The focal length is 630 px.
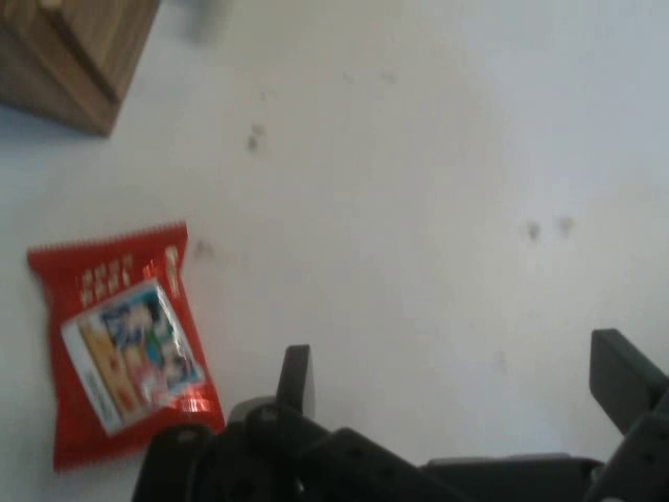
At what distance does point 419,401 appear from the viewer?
0.367m

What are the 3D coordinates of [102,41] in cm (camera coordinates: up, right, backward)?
(10.8, -12.0, -33.0)

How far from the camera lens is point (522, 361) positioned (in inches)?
14.78

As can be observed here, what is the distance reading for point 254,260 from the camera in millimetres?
373

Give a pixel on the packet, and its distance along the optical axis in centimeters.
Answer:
(120, 345), 34.1 centimeters

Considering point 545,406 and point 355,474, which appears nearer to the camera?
point 355,474

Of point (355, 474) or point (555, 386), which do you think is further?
point (555, 386)

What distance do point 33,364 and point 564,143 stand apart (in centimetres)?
34.0

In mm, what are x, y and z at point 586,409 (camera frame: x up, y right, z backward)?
(-93, 147, -374)

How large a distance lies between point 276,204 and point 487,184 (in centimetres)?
13.0

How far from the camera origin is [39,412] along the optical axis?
0.350m

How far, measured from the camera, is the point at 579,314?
38.2cm

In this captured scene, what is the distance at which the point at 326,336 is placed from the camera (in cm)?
36.9

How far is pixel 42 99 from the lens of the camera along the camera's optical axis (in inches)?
13.34

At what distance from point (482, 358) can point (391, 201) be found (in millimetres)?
108

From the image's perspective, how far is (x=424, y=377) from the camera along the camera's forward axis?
370 mm

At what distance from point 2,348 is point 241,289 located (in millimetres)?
134

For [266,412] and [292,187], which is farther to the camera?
[292,187]
